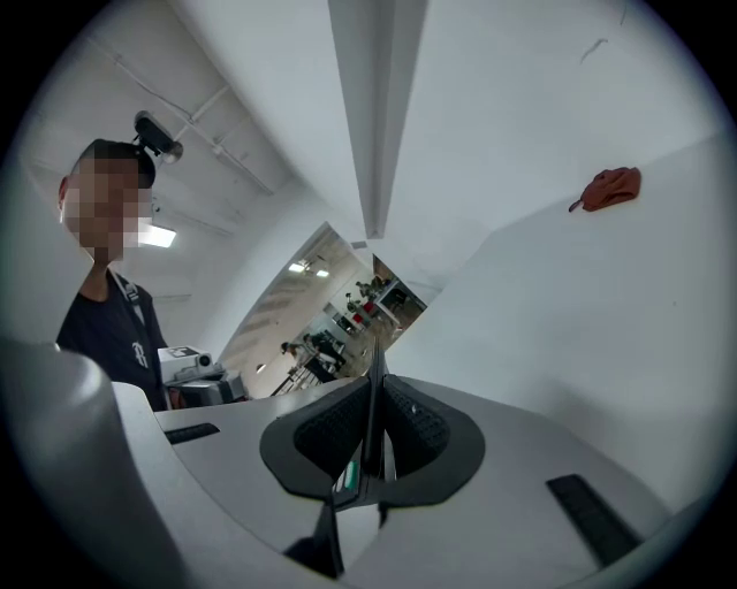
### How far into the scene is the surface at (425,151), counting from the camera? Measure in metres.
0.51 m.

### Depth-wise, the surface at (272,235) or the surface at (304,357): which comes first?
The surface at (272,235).

### From the camera's point of view, which is nearer: the surface at (456,209) or the surface at (326,334)?
The surface at (456,209).

### So how far away from us is the surface at (301,304) in this picture? Measure in metres.
4.96 m.

### Distance, the surface at (304,357) to the surface at (301,304)? Measure in metres.
2.30 m.

### Is it more than 1 m from the camera to the surface at (501,231)?
No.

### Between the surface at (501,231) and the surface at (456,209), what's the distance? Measure in metres.
0.23 m.

